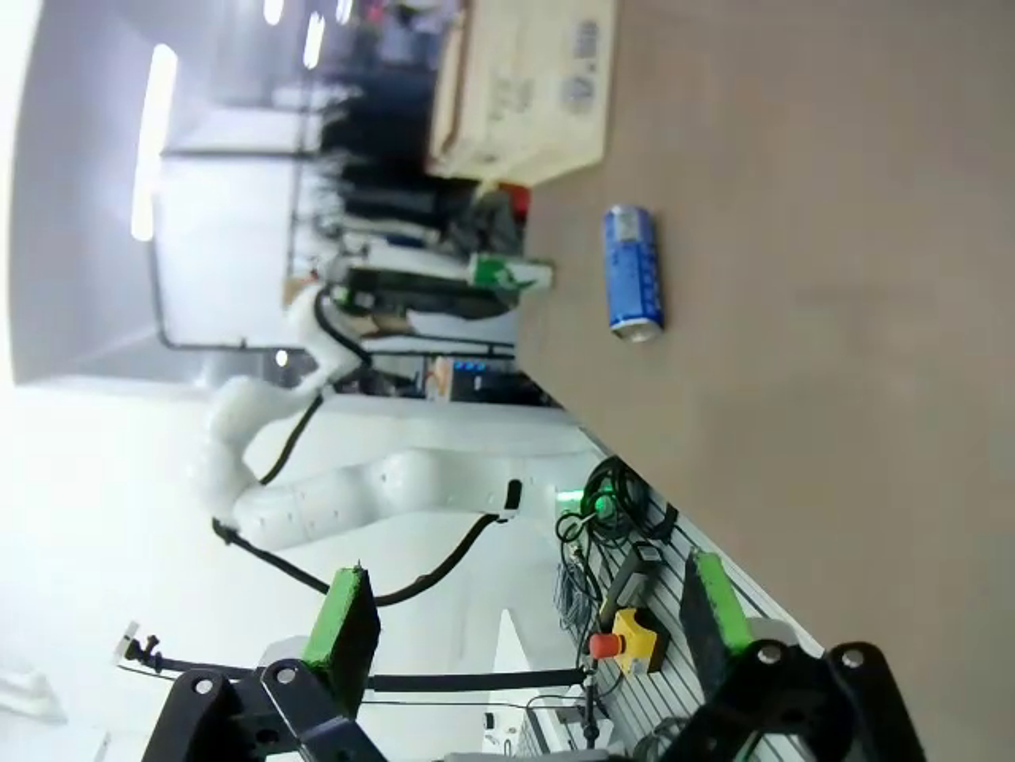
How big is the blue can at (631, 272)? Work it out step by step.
Actual size ≈ 14.5 cm
Edge pixels: (626, 204), (638, 342)
Size in pixels = sqrt((638 - 626)^2 + (342 - 204)^2) = 139 px
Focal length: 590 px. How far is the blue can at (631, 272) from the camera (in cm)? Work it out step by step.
Depth = focal length * actual size / size in pixels = 590 * 14.5 / 139 = 61.5 cm
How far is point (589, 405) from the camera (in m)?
0.756
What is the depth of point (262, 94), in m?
1.878
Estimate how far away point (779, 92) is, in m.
0.377
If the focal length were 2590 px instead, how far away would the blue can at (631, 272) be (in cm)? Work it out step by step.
Depth = focal length * actual size / size in pixels = 2590 * 14.5 / 139 = 270.2 cm
